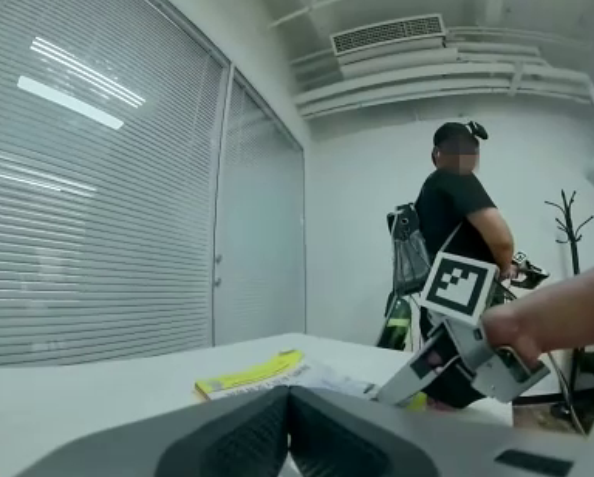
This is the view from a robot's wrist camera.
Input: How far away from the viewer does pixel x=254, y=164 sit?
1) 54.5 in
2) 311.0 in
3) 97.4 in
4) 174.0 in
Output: 1) 54.5 in
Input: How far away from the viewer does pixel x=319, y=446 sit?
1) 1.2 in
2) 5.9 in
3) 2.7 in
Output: 3) 2.7 in
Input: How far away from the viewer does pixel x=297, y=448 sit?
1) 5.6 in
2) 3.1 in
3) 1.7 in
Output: 2) 3.1 in
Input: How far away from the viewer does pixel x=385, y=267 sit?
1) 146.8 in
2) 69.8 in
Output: 2) 69.8 in
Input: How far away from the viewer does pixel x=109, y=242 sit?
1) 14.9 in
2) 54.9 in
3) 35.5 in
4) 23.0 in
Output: 4) 23.0 in
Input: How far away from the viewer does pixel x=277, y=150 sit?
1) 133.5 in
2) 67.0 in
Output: 2) 67.0 in
